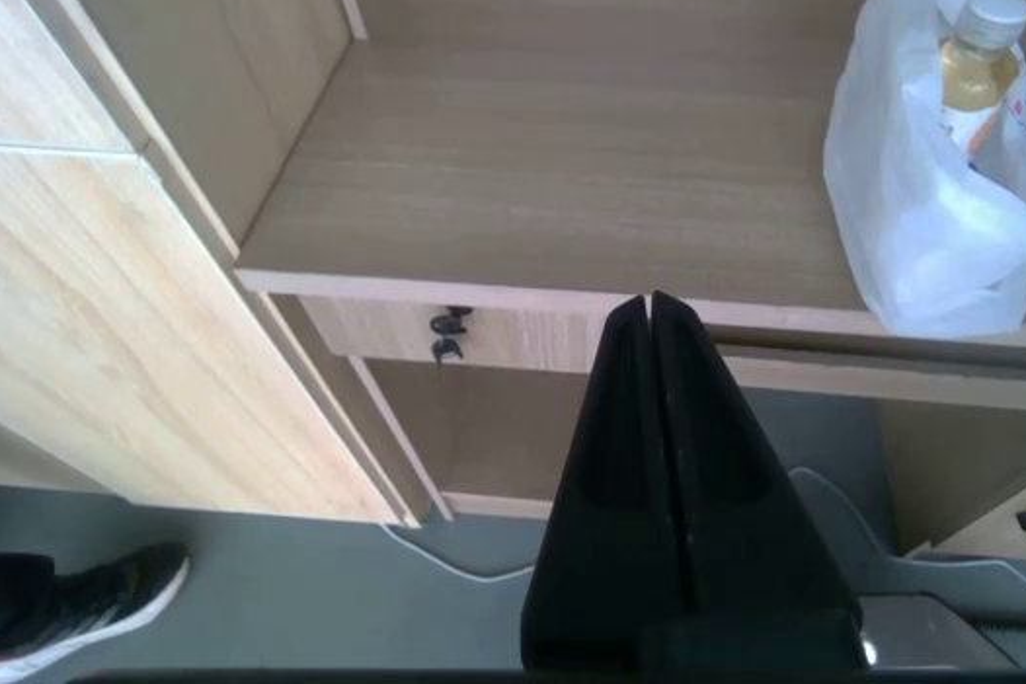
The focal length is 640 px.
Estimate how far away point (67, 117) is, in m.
0.411
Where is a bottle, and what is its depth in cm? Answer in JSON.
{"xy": [978, 57], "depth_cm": 43.0}
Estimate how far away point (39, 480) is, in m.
1.005
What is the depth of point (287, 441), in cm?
80.9
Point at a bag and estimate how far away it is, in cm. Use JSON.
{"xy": [950, 227], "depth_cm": 40.7}
